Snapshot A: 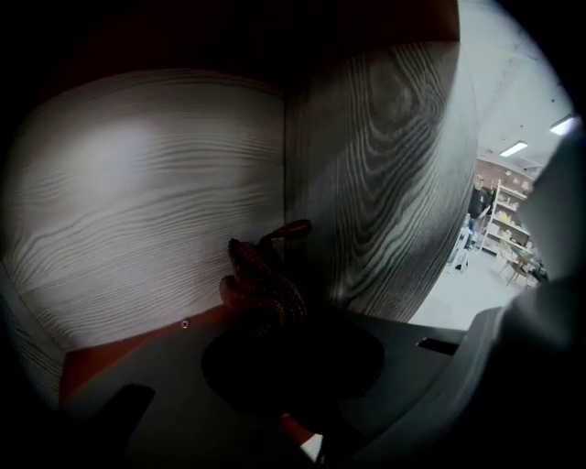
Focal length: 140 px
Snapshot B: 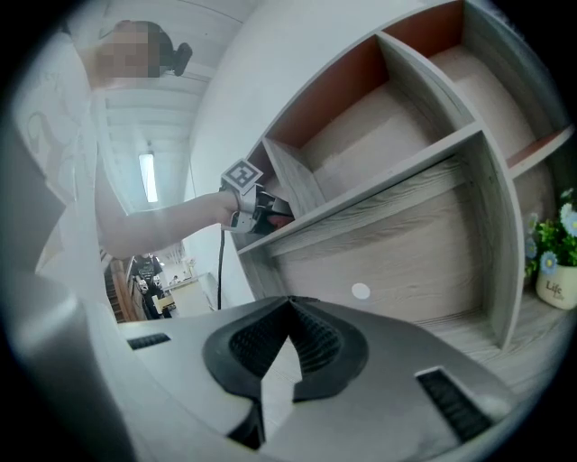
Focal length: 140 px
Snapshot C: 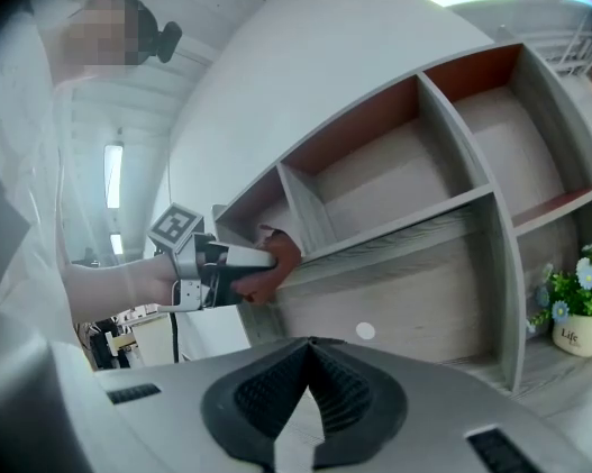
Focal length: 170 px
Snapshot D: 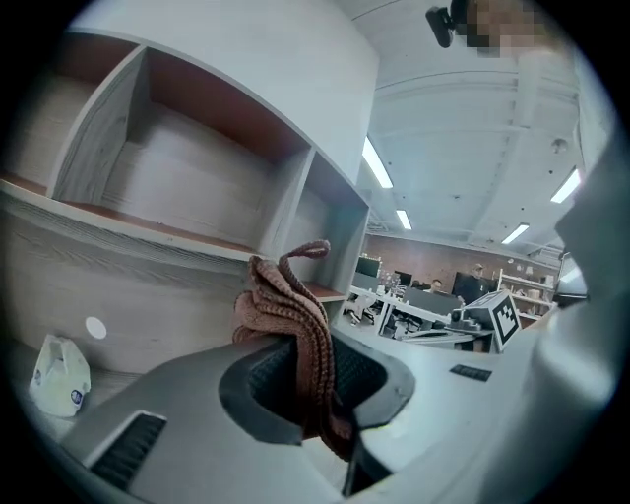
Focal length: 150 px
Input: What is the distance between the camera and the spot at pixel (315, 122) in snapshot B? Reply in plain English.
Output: It's about 0.280 m away.
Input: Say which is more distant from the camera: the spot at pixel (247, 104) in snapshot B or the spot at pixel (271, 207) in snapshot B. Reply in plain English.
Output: My answer is the spot at pixel (247, 104) in snapshot B.
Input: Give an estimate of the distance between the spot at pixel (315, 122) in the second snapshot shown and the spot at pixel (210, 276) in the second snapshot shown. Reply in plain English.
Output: ~1.870 m
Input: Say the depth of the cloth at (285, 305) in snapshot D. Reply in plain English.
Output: Approximately 0.089 m.
